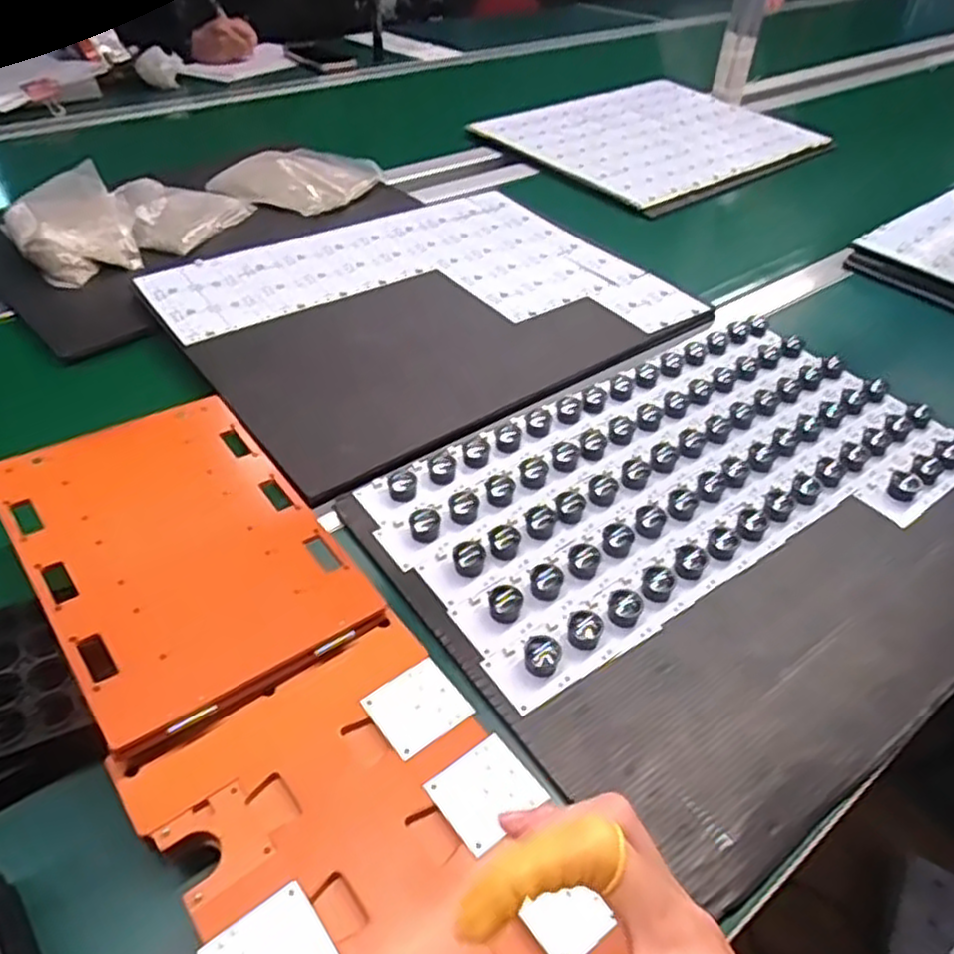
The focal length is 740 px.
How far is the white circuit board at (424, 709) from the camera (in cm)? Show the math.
Endpoints: (381, 732), (451, 682)
True span ≈ 4.8 cm
Span in pixels = √((451 − 381)² + (732 − 682)²) = 86 px
Distance = focal length × true span / span in pixels = 740 × 4.8 / 86 = 41.3 cm
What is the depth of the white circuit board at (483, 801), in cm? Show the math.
Endpoints: (448, 823), (522, 763)
True span ≈ 4.8 cm
Span in pixels = √((522 − 448)² + (823 − 763)²) = 95 px
Distance = focal length × true span / span in pixels = 740 × 4.8 / 95 = 37.4 cm
